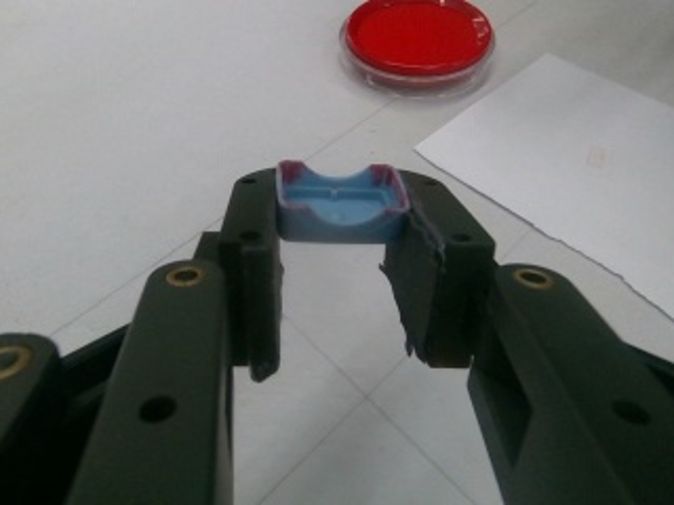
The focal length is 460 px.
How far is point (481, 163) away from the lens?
0.21 m

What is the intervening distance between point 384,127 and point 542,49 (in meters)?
0.11

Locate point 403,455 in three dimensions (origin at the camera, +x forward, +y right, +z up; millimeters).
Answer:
(137, 19, -60)

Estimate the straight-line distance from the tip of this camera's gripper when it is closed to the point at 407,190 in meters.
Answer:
0.03

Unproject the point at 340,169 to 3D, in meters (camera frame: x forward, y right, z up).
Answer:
(0.204, 0.001, 0.037)

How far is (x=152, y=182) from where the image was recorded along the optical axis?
0.20 meters

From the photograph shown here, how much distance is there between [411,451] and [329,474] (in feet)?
0.08

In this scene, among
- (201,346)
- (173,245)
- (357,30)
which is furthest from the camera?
(357,30)

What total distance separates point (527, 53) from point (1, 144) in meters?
0.28

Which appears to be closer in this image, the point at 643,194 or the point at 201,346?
the point at 201,346

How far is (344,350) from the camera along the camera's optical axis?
0.511ft

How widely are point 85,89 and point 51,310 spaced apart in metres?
0.14

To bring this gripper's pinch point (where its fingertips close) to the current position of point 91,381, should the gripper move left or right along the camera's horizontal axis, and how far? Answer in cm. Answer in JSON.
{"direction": "left", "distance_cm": 3.2}

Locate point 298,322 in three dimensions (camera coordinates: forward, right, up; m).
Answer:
(0.161, -0.014, -0.025)

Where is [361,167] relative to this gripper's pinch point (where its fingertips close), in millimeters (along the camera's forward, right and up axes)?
(97, 14, 33)

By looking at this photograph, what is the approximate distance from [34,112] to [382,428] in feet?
0.76

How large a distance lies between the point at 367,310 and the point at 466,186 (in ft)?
0.24

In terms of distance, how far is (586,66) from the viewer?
0.811 feet

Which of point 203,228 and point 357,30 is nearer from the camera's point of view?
point 203,228

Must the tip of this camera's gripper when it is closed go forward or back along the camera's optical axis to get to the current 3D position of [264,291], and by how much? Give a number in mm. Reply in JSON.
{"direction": "back", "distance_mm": 30}

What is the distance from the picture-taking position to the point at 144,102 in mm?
232

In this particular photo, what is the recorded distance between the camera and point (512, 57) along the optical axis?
252 mm

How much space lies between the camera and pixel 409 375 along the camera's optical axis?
151 mm

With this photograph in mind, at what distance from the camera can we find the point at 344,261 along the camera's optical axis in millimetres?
176

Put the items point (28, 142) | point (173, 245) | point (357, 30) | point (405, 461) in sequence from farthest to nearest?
point (357, 30) > point (28, 142) > point (173, 245) > point (405, 461)

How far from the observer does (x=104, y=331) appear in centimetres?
15.7

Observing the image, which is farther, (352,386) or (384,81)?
(384,81)
